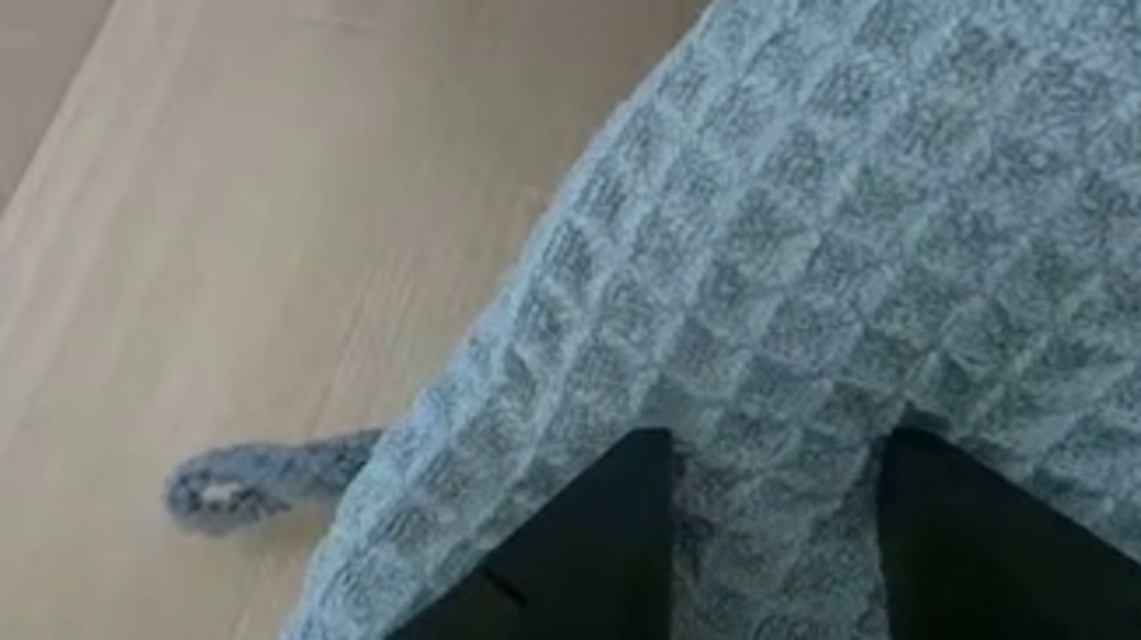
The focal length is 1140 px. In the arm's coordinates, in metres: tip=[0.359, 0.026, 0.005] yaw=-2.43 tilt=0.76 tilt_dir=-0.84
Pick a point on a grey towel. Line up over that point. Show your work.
Grey towel: pixel (1006, 194)
Going straight down, the gripper lands at: (782, 491)
Error right in the image ≈ 0.018 m
Error up in the image ≈ 0.021 m
Image right, in the arm's axes = (cos(yaw), sin(yaw)) = (cos(-2.43), sin(-2.43)) = (-0.757, -0.653)
Image up, in the arm's axes = (-sin(yaw), cos(yaw)) = (0.653, -0.757)
Move = error right × image right + error up × image up = 0.018 × (-0.757, -0.653) + 0.021 × (0.653, -0.757) = (0.000, -0.028) m
Target = tip + move = (0.359, 0.026) + (0.000, -0.028) = (0.359, -0.002) m
Distance to move = √(0.000² + (-0.028)²) = 0.028 m
Lined up before moving (within 0.02 m)? 0.028 ≥ 0.02, so no
